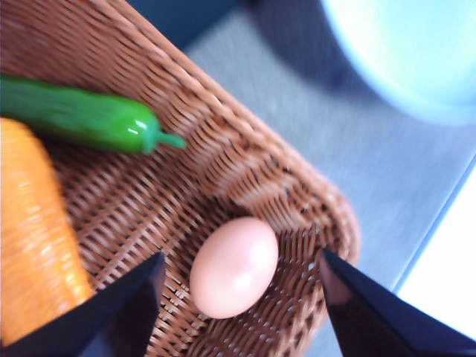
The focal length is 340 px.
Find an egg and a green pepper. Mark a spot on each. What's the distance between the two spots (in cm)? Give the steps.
Egg: pixel (233, 267), depth ≈ 17.9 cm
Green pepper: pixel (105, 122), depth ≈ 18.0 cm
Gap in the image plane ≈ 10.3 cm
Depth gap = 18.0 − 17.9 = 0.1 cm
Distance = √(gap in the image plane² + depth gap²) = √(10.3² + 0.1²) = 10.3 cm
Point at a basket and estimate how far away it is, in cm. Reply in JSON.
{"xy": [136, 206], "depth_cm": 21.0}
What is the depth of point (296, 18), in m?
0.271
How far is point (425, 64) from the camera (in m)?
0.295
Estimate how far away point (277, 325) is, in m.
0.175
